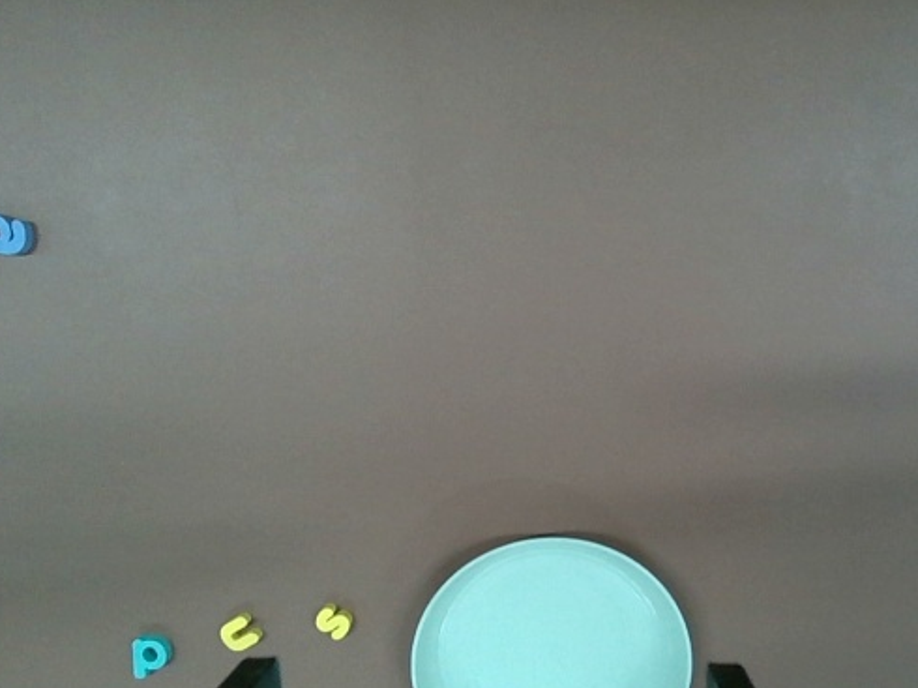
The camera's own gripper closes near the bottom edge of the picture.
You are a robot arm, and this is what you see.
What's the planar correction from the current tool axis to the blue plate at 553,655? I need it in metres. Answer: It's 0.018 metres right and 0.156 metres down in the gripper's frame.
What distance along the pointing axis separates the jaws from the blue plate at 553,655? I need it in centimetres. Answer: 34.8 centimetres along the approach axis.
